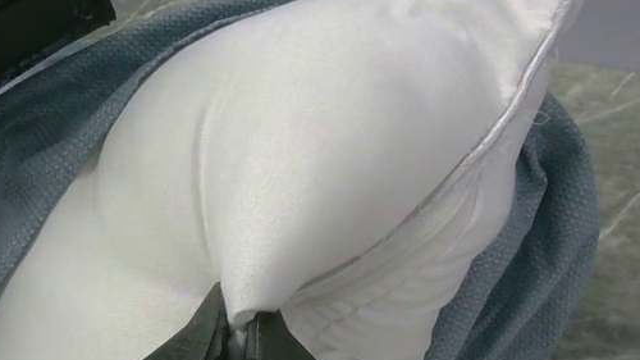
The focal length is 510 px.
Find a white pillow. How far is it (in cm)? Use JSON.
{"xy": [315, 162], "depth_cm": 12.6}
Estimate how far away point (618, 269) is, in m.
0.368
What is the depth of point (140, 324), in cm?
15.8
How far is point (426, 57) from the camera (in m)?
0.138
